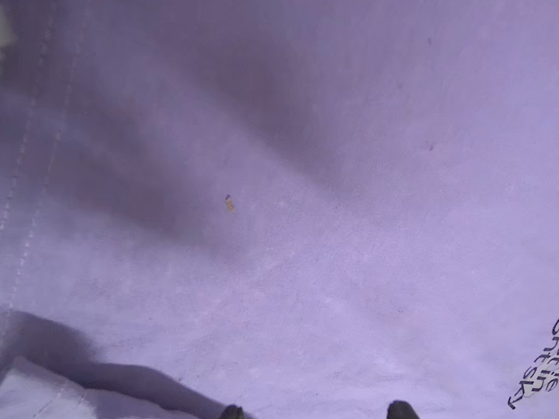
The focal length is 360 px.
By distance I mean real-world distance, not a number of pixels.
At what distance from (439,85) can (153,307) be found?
12.2 centimetres

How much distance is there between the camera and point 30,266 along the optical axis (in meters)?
0.110

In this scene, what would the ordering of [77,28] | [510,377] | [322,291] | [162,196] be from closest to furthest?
[77,28], [162,196], [322,291], [510,377]

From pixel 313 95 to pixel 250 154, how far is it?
0.086ft

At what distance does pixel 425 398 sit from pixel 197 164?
182 millimetres

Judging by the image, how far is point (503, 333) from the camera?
7.80 inches

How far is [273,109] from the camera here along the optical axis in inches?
4.41

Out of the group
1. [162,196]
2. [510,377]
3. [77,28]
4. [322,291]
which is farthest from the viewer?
[510,377]

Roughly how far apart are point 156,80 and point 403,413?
101mm

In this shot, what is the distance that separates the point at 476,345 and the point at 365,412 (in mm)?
74

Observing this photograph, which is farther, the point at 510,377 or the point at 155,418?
the point at 510,377

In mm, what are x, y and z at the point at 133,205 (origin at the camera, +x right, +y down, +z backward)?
(-42, -1, -112)

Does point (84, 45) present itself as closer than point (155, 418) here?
Yes

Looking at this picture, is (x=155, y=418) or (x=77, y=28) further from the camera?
(x=155, y=418)

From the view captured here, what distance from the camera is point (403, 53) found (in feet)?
0.378

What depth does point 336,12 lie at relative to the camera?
105mm

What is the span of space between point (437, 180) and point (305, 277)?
0.064 metres

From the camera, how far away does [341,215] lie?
13.3cm

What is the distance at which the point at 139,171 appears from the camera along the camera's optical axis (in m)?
0.109

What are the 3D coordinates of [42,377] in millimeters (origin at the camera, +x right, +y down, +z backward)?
(-76, 52, -124)

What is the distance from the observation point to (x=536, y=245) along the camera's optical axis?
175 mm

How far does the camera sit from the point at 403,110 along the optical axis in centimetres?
12.3

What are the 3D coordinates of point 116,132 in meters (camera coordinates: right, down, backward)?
(-0.043, -0.019, -0.103)
